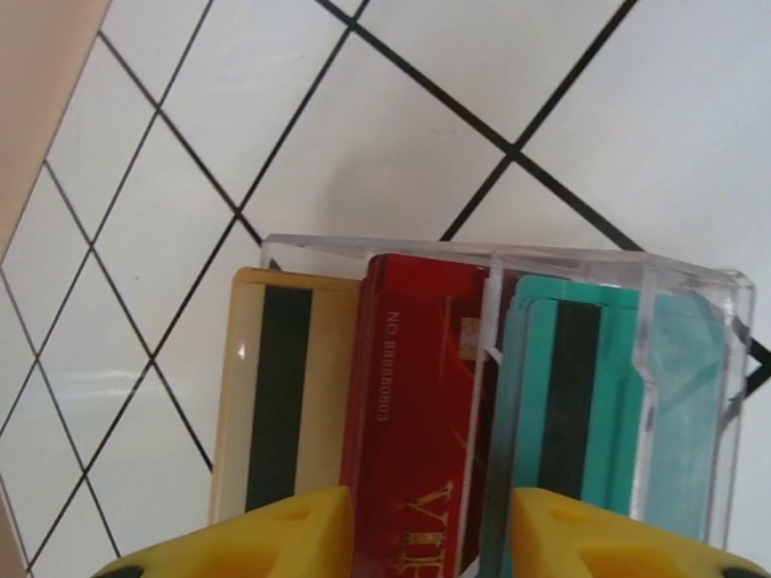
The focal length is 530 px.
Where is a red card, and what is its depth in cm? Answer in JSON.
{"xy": [406, 456], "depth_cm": 12.8}
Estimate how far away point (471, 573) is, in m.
0.12
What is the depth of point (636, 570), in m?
0.07
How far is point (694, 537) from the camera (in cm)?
13.0
